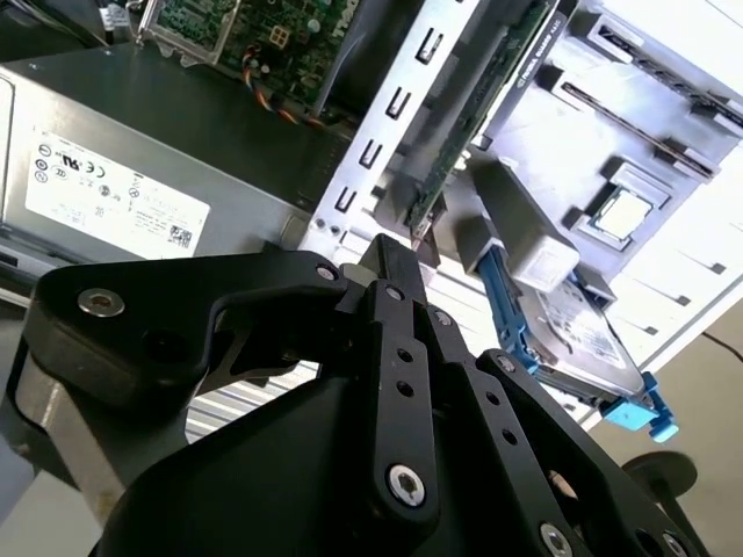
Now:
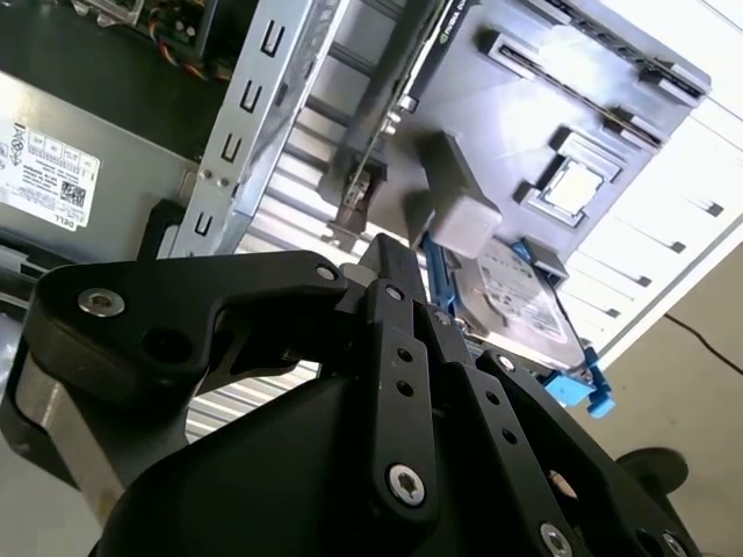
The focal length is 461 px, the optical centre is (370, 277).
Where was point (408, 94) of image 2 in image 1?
[482, 134]
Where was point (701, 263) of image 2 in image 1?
[740, 285]
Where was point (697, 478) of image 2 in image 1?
[710, 483]
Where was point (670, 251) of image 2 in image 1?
[710, 272]
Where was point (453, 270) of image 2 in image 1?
[516, 298]
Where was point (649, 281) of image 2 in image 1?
[688, 300]
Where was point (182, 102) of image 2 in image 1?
[270, 143]
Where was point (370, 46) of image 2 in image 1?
hidden
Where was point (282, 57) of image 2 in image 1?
[405, 119]
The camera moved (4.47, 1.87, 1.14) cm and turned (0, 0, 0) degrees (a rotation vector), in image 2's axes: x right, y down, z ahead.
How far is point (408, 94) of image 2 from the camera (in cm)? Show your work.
Same point in image 1: (482, 134)
Lens distortion: small
Without the rotation = (482, 134) rotated by (0, 0, 0) degrees = (482, 134)
Shift in x = 482 - 408 = 74 px
Pixels from centre = 482 - 370 = 112 px
Depth = (focal length × move right - pixels from centre × move ahead) / shift = (461 × 4.47 - 112 × 1.14) / 74 = (2060.67 - 127.68) / 74 = 1932.99 / 74 = 26.1 cm
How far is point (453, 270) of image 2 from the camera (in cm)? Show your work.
Same point in image 1: (516, 298)
Lens distortion: small
Without the rotation = (516, 298) rotated by (0, 0, 0) degrees = (516, 298)
Shift in x = 516 - 453 = 63 px
Pixels from centre = 516 - 370 = 146 px
Depth = (focal length × move right - pixels from centre × move ahead) / shift = (461 × 4.47 - 146 × 1.14) / 63 = (2060.67 - 166.44) / 63 = 1894.23 / 63 = 30.1 cm
